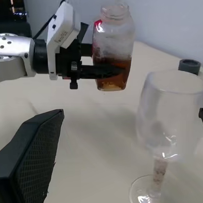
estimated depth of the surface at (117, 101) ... 46.6 centimeters
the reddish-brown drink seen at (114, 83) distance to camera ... 33.4 centimeters
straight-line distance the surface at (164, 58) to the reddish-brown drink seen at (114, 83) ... 44.2 centimeters
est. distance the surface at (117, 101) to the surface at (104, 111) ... 4.8 centimeters
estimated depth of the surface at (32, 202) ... 6.8 centimeters
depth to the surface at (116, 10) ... 25.1 centimeters
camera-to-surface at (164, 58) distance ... 70.6 centimeters
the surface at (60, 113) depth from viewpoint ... 9.8 centimeters
